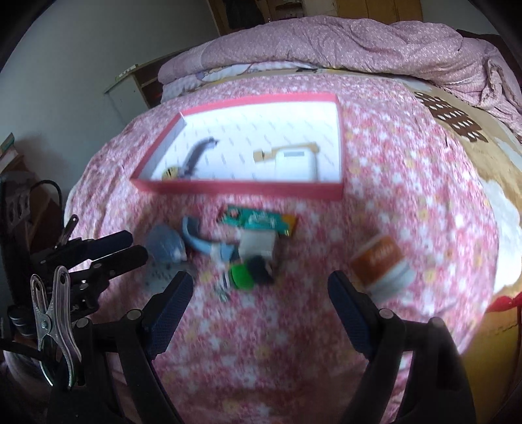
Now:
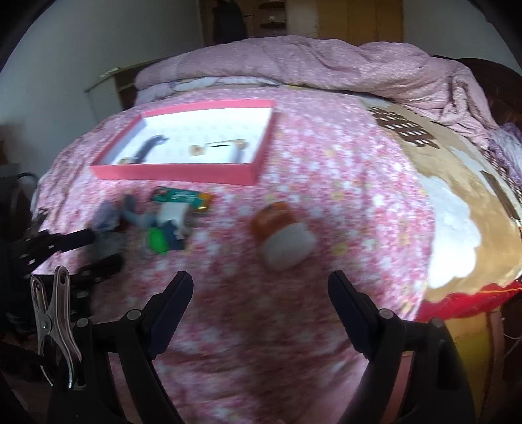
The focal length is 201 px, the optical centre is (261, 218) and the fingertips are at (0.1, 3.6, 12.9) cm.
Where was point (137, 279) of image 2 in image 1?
[220, 318]
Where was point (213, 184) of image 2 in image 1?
[291, 200]
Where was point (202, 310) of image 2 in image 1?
[298, 348]
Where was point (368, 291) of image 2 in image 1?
[449, 314]
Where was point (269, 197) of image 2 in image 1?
[359, 217]
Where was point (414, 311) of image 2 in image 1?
[477, 327]
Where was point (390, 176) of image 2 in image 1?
[461, 187]
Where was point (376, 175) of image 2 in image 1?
[455, 191]
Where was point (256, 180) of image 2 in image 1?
[342, 197]
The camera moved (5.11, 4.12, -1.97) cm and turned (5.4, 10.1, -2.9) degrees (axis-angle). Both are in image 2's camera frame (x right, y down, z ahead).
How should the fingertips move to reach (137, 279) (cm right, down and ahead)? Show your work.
Match in image 1: (220, 318)
Lens distortion: large, but it mostly cancels out here
Corrected for the turn = (220, 318) rotated by (-5.4, -10.1, 2.9) degrees = (172, 346)
Parallax in y = 346 - 279 = 67 px
Pixels from centre = 346 - 218 = 128 px
Depth = (focal length · move down - pixels from centre · move ahead) / parallax = (201 · 4.12 - 128 · (-1.97)) / 67 = (828.12 - (-252.16)) / 67 = 1080.28 / 67 = 16.1 cm
Right of the camera ≈ -12.0 cm
Down from the camera ≈ 5.8 cm
Offset = (right, down, depth) - fingertips = (-12.0, 5.8, 16.1) - (0.1, 3.6, 12.9) = (-12.1, 2.2, 3.2) cm
Would the fingertips close on that exact spot? no
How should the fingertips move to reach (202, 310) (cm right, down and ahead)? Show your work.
Match in image 1: (298, 348)
Lens distortion: too large to triangulate
Depth ≈ 14.4 cm
Right of the camera ≈ -4.7 cm
Down from the camera ≈ 7.3 cm
Offset = (right, down, depth) - fingertips = (-4.7, 7.3, 14.4) - (0.1, 3.6, 12.9) = (-4.8, 3.7, 1.5) cm
Would the fingertips close on that exact spot? no
